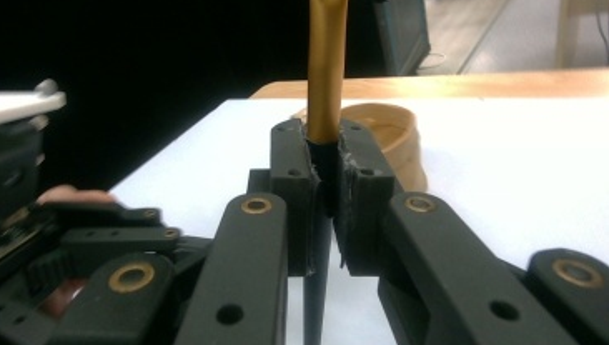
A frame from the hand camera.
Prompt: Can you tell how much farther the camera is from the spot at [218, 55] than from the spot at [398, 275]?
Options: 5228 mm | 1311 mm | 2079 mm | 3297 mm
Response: 1311 mm

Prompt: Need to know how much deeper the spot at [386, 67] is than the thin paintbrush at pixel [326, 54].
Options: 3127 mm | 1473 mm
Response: 1473 mm

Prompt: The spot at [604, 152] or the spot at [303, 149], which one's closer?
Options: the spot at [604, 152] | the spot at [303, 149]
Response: the spot at [303, 149]

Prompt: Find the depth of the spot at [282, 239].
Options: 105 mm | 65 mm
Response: 65 mm

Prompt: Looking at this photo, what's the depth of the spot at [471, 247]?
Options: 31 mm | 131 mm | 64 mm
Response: 64 mm

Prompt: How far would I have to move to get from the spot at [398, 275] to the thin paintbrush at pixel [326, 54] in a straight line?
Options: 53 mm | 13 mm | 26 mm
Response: 53 mm

